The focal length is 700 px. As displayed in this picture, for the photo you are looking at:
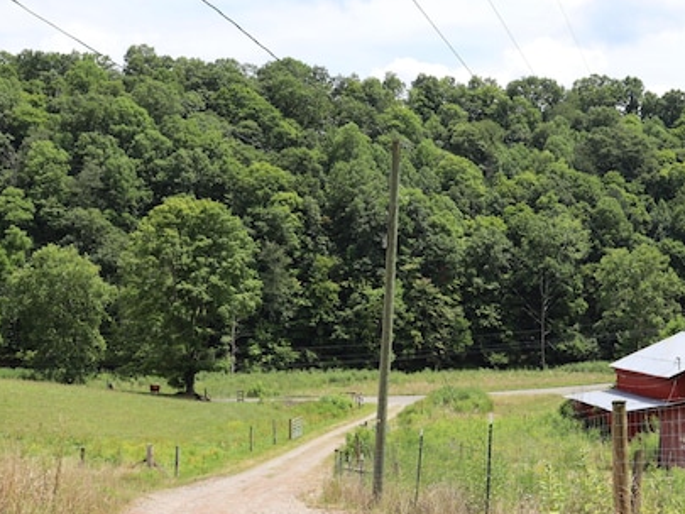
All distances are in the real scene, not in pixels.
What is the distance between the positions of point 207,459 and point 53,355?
34.8 metres

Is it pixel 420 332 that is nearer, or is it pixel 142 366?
pixel 142 366

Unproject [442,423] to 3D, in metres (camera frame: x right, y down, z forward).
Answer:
(4.45, 7.43, 30.47)

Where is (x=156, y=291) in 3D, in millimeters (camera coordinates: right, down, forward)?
(-13307, 2549, 51274)

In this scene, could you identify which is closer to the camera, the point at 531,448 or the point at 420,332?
the point at 531,448

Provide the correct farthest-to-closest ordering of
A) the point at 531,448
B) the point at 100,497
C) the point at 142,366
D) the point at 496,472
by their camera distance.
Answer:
the point at 142,366 > the point at 531,448 > the point at 100,497 > the point at 496,472

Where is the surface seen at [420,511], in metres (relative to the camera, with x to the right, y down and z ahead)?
(1.29, 4.21, 11.27)

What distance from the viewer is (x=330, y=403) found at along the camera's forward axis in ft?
157

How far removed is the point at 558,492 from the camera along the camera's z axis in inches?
308

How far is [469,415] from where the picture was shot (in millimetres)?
38912

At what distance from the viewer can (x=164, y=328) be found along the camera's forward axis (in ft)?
165

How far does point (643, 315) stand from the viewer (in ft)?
250

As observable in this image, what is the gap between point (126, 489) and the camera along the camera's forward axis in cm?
1857

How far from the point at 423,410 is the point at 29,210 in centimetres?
5309

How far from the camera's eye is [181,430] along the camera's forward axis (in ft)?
116

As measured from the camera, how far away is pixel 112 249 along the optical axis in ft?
246

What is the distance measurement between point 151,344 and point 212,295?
5513 mm

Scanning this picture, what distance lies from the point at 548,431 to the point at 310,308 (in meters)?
54.5

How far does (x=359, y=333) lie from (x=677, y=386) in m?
49.2

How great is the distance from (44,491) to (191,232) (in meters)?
46.4

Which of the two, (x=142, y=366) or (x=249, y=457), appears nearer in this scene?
(x=249, y=457)

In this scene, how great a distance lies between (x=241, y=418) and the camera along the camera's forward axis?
40.5 metres

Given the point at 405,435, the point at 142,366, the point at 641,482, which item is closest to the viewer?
the point at 641,482
